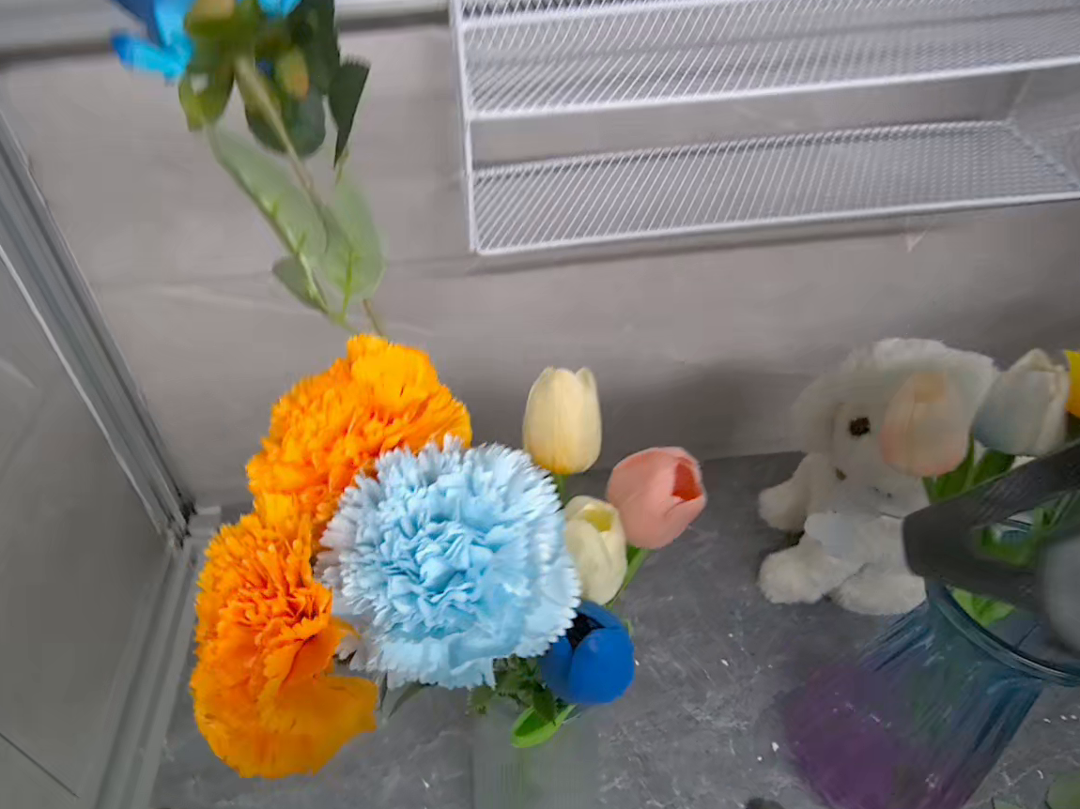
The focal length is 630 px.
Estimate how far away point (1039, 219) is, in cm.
57.3
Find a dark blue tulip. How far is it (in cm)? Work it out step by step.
Pixel: (585, 665)
Edge pixels: (564, 701), (621, 622)
Size in the image = √((621 - 564)² + (701 - 622)²) = 97 px
True size ≈ 3.2 cm
Distance = focal length × true size / size in the image = 630 × 3.2 / 97 = 20.8 cm
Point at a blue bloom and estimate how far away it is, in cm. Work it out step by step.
Pixel: (447, 572)
Edge pixels: (419, 452), (473, 685)
Size in the image = √((473 - 419)² + (685 - 452)²) = 239 px
True size ≈ 6.3 cm
Distance = focal length × true size / size in the image = 630 × 6.3 / 239 = 16.6 cm
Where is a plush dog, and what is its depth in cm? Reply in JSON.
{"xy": [898, 419], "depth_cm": 29.4}
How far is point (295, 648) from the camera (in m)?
0.165
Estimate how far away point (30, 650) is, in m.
0.493
